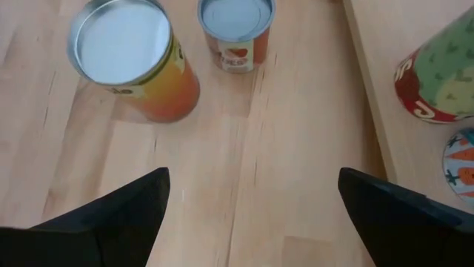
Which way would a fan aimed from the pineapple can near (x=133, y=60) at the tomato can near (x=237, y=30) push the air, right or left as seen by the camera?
Right.
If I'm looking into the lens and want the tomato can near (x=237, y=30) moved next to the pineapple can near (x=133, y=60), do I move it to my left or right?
Right.
